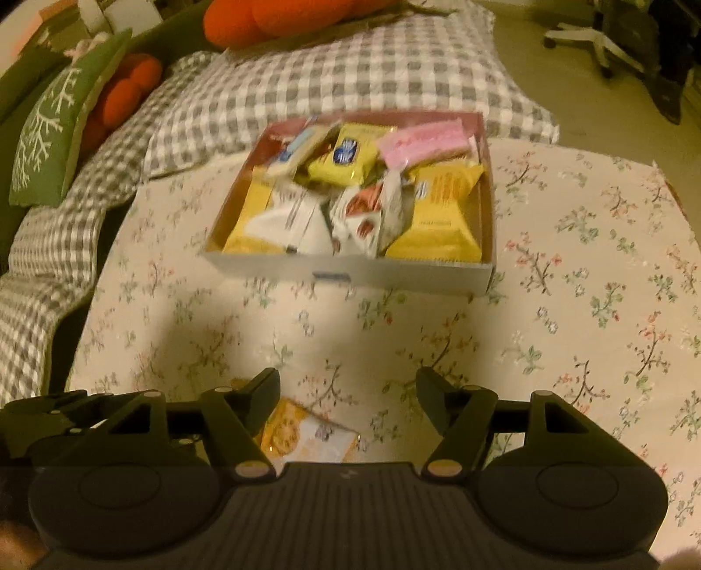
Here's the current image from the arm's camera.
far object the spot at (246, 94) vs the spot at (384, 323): The spot at (246, 94)
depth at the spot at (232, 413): 3.0 inches
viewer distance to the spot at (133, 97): 18.5 inches
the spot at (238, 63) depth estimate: 16.7 inches
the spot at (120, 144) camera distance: 17.3 inches
